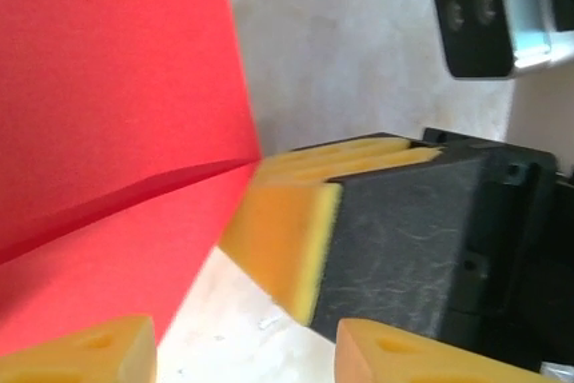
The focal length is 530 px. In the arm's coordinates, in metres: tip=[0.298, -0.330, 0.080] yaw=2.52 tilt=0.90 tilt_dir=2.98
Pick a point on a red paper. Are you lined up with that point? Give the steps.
Red paper: pixel (30, 55)
Spot straight below the gripper: (59, 264)
Gap right in the image ≈ -0.013 m
Gap up in the image ≈ 0.053 m
Image right, in the arm's axes = (cos(yaw), sin(yaw)) = (cos(2.52), sin(2.52)) = (-0.813, 0.582)
Image up, in the arm's axes = (-sin(yaw), cos(yaw)) = (-0.582, -0.813)
Move = gap right × image right + gap up × image up = -0.013 × (-0.813, 0.582) + 0.053 × (-0.582, -0.813) = (-0.020, -0.051) m
Goal = tip + move = (0.298, -0.330) + (-0.020, -0.051) = (0.278, -0.381) m
Distance to move = √((-0.020)² + (-0.051)²) = 0.055 m
Lined up (within 0.02 m)? 0.055 ≥ 0.02, so no
